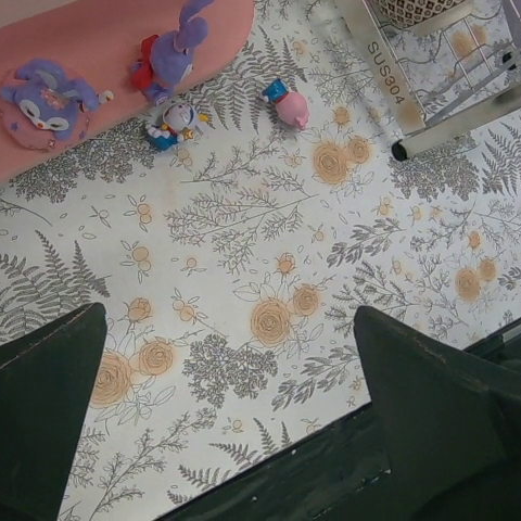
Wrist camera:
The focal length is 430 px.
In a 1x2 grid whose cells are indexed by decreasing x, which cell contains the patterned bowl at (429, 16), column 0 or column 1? Column 0
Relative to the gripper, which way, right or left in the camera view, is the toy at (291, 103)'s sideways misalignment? Right
